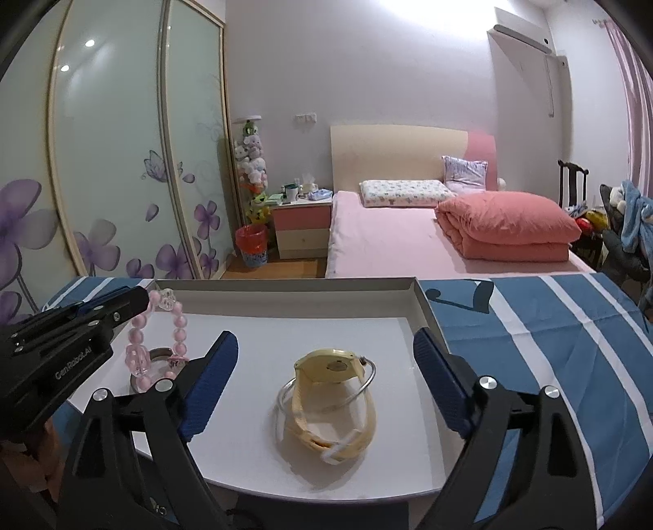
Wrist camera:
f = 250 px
- How far is point (542, 268) away from point (209, 428)?
A) 3.26 m
B) 0.82 m
C) 1.30 m
D) 2.06 m
- C) 1.30 m
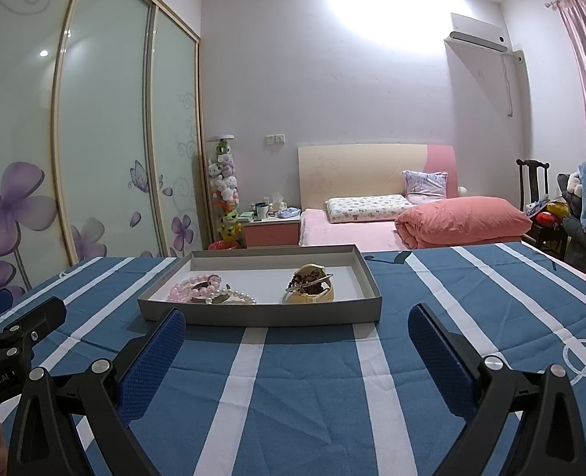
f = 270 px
- How far is point (311, 14) away from point (422, 57)?
A) 0.54 m
B) 5.25 m
C) 1.15 m
D) 2.46 m
- C) 1.15 m
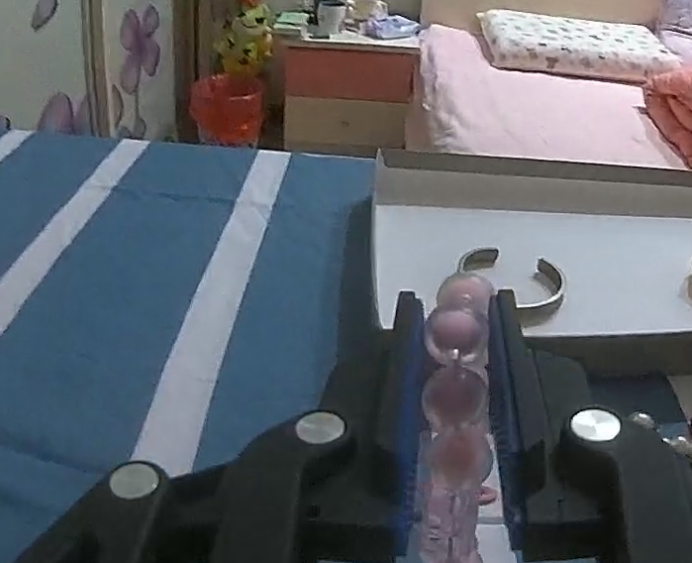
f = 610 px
- How far is point (422, 33) away from point (362, 215)?
A) 0.99 m
B) 1.81 m
- B) 1.81 m
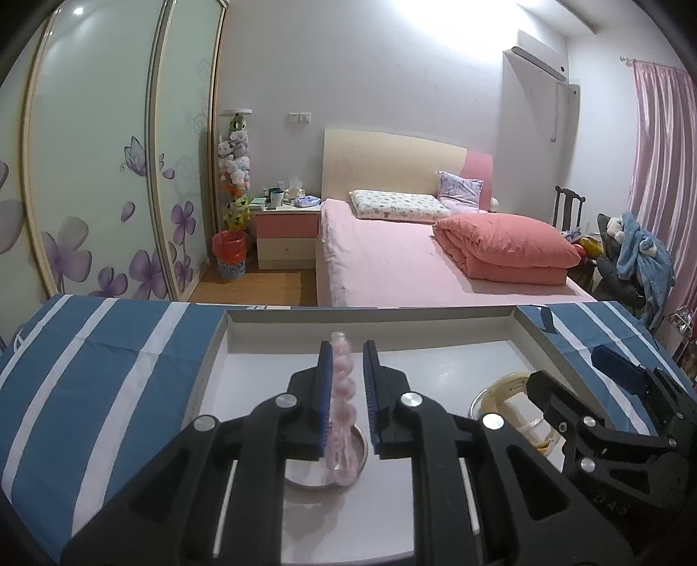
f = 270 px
- How far is point (363, 426) away from point (498, 338)?
A) 0.19 m
B) 0.42 m
- A) 0.19 m
